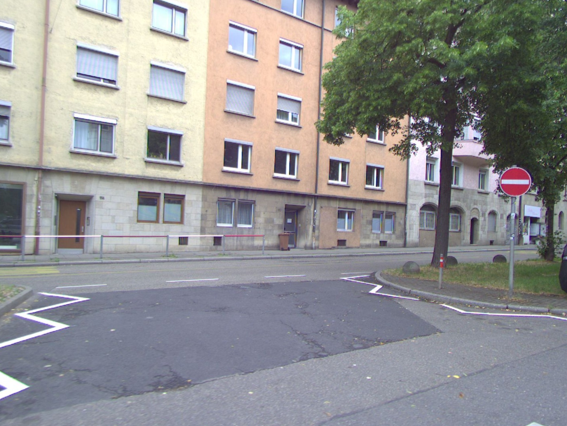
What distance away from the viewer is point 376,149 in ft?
87.1

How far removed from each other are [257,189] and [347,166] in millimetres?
6722

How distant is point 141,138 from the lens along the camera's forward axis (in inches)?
693

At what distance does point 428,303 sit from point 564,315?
2.17 metres

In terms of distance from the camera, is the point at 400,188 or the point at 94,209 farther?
the point at 400,188

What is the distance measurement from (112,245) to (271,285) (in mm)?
10443

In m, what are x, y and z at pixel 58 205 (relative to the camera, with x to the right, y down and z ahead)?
(-9.52, -0.32, 16.10)

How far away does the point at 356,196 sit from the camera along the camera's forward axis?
25.5 metres

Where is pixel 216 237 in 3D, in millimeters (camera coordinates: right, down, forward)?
(-3450, 1218, 19988)

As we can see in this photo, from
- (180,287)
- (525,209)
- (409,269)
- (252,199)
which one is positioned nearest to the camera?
(180,287)

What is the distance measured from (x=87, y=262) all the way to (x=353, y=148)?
17120 mm

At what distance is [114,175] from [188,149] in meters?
3.68

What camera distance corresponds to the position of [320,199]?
23698 millimetres

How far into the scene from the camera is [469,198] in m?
32.9

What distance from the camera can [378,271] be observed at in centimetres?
1250

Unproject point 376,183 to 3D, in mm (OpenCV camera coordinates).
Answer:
(6789, -2093, 29910)

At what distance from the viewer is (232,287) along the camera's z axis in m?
8.82

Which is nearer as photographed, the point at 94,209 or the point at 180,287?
the point at 180,287

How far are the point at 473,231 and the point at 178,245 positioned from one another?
25433 mm

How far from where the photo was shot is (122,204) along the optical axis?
1711cm

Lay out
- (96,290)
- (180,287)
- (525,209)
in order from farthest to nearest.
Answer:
(525,209) → (180,287) → (96,290)

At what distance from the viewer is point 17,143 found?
1482 cm

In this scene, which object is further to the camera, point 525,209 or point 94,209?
point 525,209
